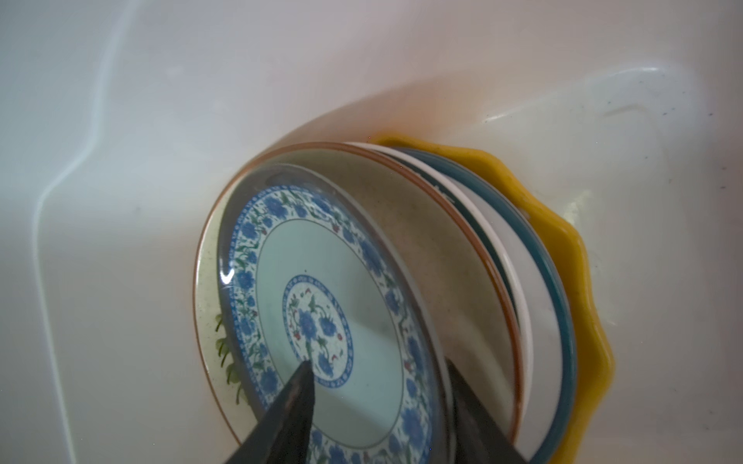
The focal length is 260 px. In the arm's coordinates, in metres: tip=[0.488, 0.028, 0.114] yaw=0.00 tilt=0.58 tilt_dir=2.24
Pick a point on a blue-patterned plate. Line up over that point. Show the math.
Blue-patterned plate: at (318, 298)
Spot straight below the gripper: (375, 368)
Gap right in the picture ≈ -0.030 m
Gap up in the picture ≈ 0.020 m
Picture right, in the arm's axes = (cos(yaw), sin(yaw)) = (cos(0.00), sin(0.00)) = (1.000, 0.000)
Picture up, in the arm's axes = (-sin(yaw), cos(yaw)) = (0.000, 1.000)
Move = gap right × picture right + gap up × picture up = -0.030 × (1.000, 0.000) + 0.020 × (0.000, 1.000) = (-0.030, 0.020) m
New position = tip + move = (0.488, 0.028) + (-0.030, 0.020) = (0.458, 0.048) m
Length of the move = √((-0.030)² + 0.020²) = 0.036 m
Lined up already (within 0.02 m)? 0.036 ≥ 0.02, so no
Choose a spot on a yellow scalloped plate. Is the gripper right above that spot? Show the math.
Yellow scalloped plate: at (558, 234)
Spot straight below the gripper: (375, 368)
Gap right in the picture ≈ 0.066 m
Gap up in the picture ≈ 0.046 m
Picture right, in the arm's axes = (cos(yaw), sin(yaw)) = (cos(0.00), sin(0.00)) = (1.000, 0.000)
Picture up, in the arm's axes = (-sin(yaw), cos(yaw)) = (0.000, 1.000)
Move = gap right × picture right + gap up × picture up = 0.066 × (1.000, 0.000) + 0.046 × (0.000, 1.000) = (0.066, 0.046) m
New position = tip + move = (0.488, 0.028) + (0.066, 0.046) = (0.554, 0.074) m
Length of the move = √(0.066² + 0.046²) = 0.080 m
Lined up (within 0.02 m)? 0.080 ≥ 0.02, so no
